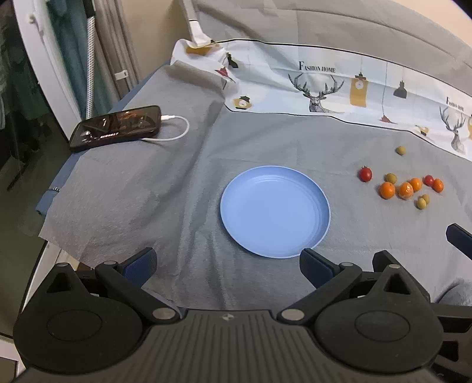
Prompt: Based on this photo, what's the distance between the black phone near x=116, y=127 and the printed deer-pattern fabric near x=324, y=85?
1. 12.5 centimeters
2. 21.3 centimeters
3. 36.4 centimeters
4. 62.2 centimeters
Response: 4

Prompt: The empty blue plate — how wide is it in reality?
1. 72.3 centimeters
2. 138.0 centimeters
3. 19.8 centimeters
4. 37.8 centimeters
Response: 3

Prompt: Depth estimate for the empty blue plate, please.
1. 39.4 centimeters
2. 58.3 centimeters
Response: 1

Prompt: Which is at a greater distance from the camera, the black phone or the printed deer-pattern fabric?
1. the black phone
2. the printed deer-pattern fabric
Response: 2

